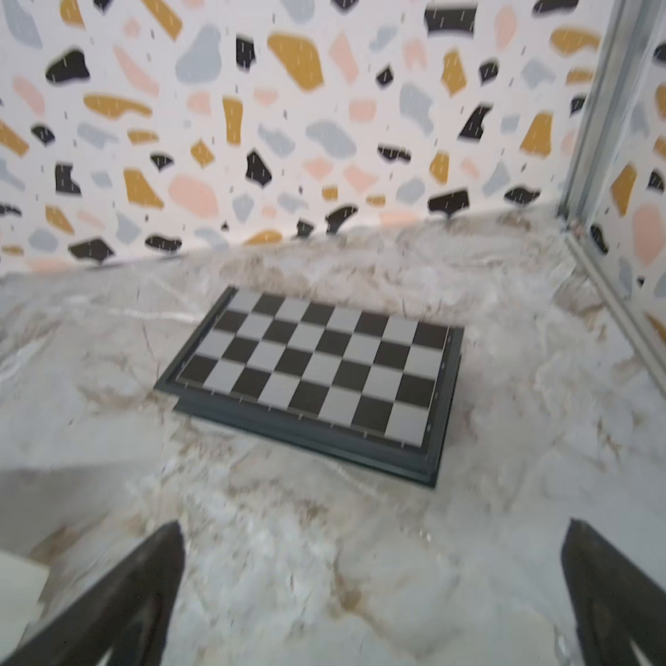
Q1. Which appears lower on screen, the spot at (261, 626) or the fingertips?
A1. The spot at (261, 626)

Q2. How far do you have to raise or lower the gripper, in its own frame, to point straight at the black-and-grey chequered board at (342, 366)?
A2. 91 millimeters down

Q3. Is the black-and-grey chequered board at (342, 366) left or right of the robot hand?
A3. Left

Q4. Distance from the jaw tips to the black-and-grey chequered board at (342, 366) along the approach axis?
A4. 219 millimeters

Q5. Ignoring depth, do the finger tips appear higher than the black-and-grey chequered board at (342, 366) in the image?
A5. No

